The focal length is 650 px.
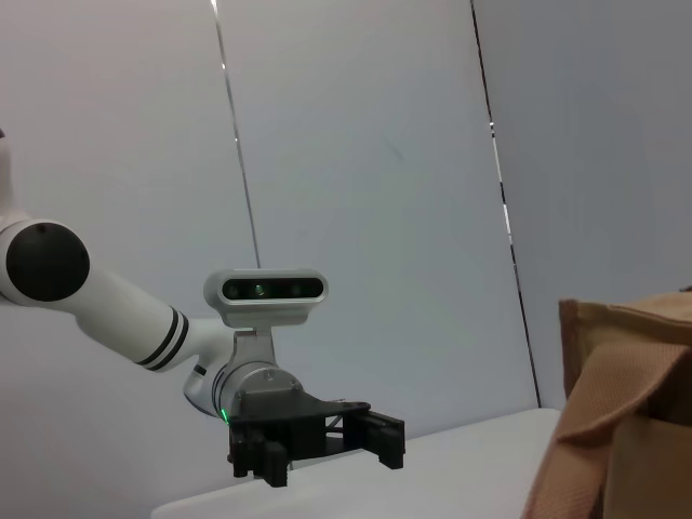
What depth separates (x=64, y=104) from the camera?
0.829 meters

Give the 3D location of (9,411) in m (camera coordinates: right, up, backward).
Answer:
(-0.402, -0.176, -0.773)

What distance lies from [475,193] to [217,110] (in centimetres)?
41.3

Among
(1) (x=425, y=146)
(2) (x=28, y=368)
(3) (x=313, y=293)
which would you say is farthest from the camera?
(1) (x=425, y=146)

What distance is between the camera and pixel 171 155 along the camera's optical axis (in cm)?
87.2

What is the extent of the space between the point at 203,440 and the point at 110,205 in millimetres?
325

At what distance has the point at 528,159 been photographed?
990 mm

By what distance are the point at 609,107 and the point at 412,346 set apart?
1.394ft

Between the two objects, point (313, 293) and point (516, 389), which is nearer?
point (313, 293)

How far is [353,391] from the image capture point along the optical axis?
37.01 inches

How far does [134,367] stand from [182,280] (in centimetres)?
12.5

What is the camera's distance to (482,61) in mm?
1050

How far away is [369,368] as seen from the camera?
3.126ft

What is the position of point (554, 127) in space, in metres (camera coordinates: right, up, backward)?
(0.282, 0.189, -0.926)

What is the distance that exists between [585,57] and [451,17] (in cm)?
26.2

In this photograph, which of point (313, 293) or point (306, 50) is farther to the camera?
point (306, 50)

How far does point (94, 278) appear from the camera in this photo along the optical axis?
53.4cm

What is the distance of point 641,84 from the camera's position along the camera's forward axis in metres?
0.778

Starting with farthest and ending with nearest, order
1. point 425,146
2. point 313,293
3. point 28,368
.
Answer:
point 425,146 → point 28,368 → point 313,293

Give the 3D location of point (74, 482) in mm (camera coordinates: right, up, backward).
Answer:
(-336, -267, -796)

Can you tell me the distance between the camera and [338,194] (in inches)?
37.53

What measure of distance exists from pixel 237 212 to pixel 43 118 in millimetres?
262

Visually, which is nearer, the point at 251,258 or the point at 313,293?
the point at 313,293
